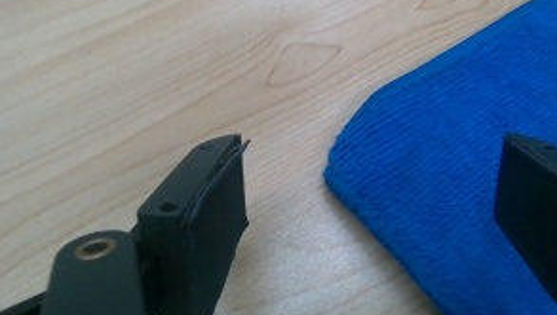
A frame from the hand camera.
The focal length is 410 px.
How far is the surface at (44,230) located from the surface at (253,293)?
0.063 m.
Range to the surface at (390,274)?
0.115 m.
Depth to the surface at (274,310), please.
0.113 m.
